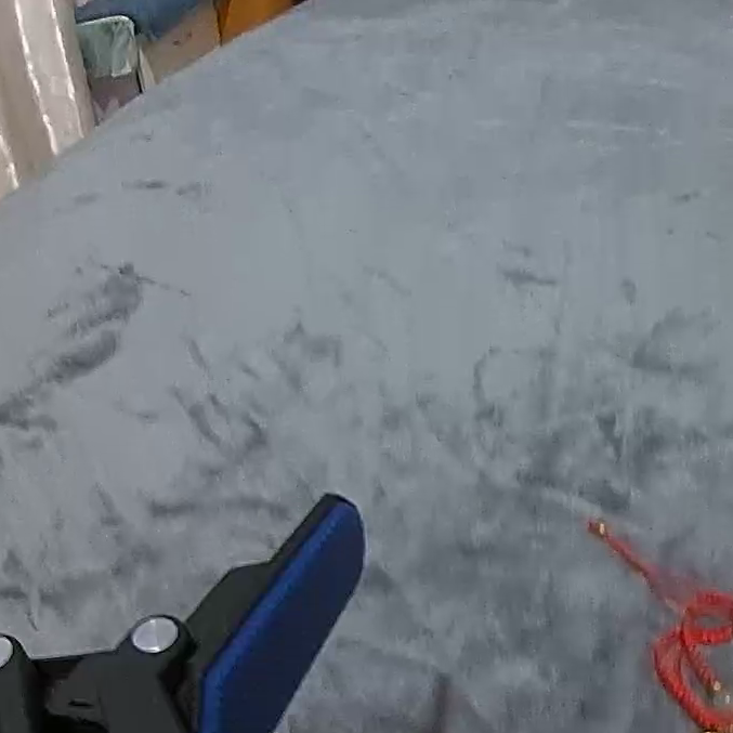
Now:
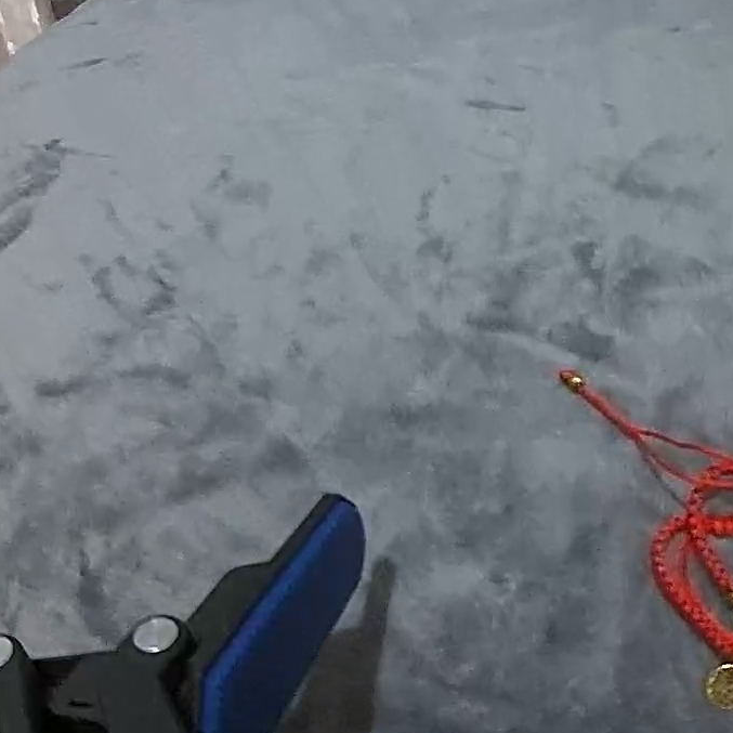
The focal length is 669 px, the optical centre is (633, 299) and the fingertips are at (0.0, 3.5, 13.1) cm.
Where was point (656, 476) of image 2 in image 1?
[659, 601]
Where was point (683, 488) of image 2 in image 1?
[679, 609]
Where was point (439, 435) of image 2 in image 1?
[497, 566]
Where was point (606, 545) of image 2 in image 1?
[622, 649]
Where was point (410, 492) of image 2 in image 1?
[477, 608]
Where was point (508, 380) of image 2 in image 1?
[549, 526]
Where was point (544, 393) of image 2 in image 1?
[577, 536]
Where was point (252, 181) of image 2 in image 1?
[325, 336]
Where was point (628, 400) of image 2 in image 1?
[639, 543]
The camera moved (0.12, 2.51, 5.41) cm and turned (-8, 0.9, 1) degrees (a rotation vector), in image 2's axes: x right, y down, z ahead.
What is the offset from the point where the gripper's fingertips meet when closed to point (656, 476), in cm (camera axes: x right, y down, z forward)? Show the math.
Same point in image 1: (659, 601)
Lens distortion: too large to triangulate
Depth ≈ 14.8 cm
Right of the camera = (x - centre x) * depth / focal length = (656 - 633) * 14.8 / 669 = 0.5 cm
Down from the camera = (y - centre y) * depth / focal length = (476 - 299) * 14.8 / 669 = 3.9 cm
From the fingertips = (right, down, depth) - fingertips = (0.5, 3.9, 14.8) - (0.0, 3.5, 13.1) = (0.5, 0.4, 1.7) cm
Between the fingers? no
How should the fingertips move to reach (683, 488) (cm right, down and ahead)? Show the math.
Same point in image 1: (679, 609)
Lens distortion: too large to triangulate
Depth ≈ 14.6 cm
Right of the camera ≈ 1.1 cm
Down from the camera ≈ 4.3 cm
From the fingertips = (right, down, depth) - fingertips = (1.1, 4.3, 14.6) - (0.0, 3.5, 13.1) = (1.1, 0.8, 1.5) cm
Between the fingers? maybe
